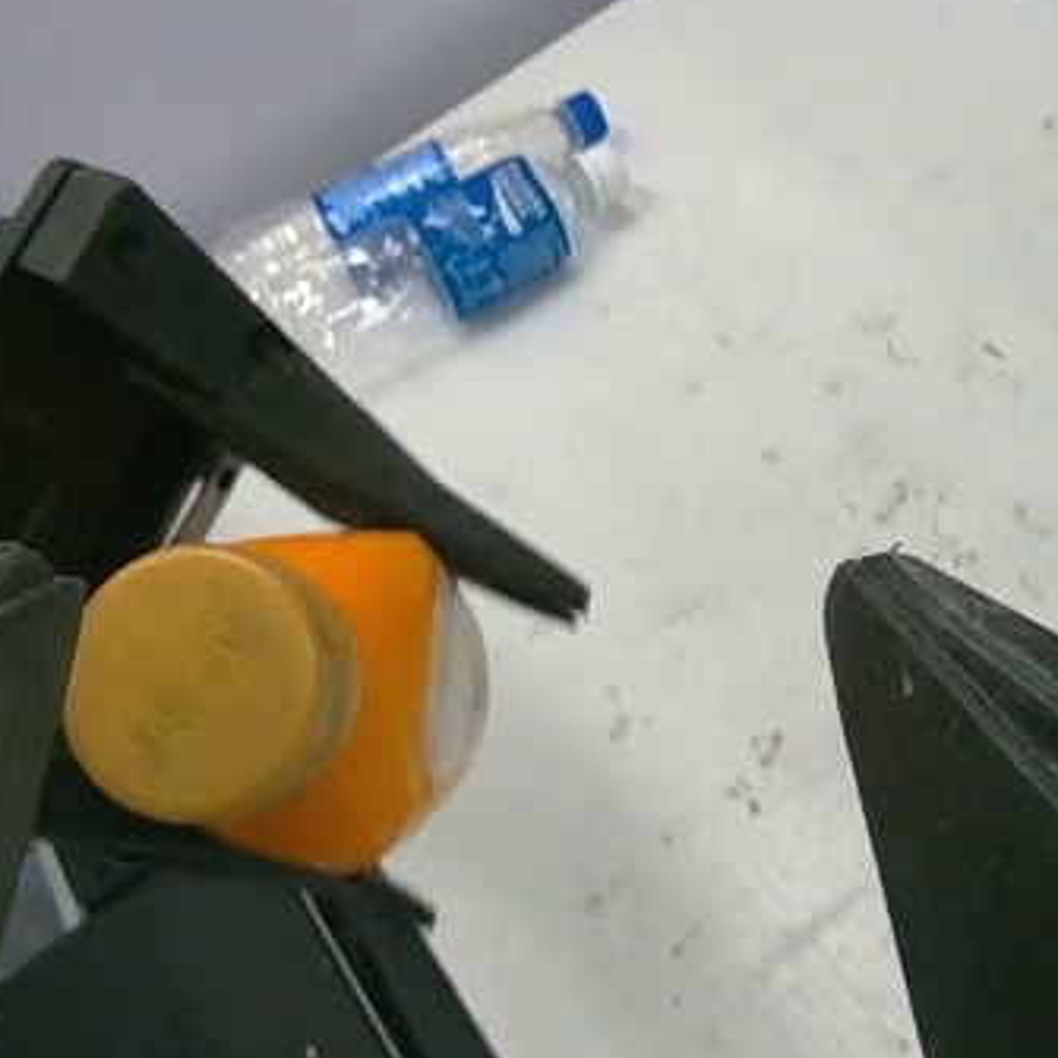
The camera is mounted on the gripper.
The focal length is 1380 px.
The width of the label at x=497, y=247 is 6.8 centimetres.
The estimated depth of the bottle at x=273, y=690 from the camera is 18.8 centimetres.
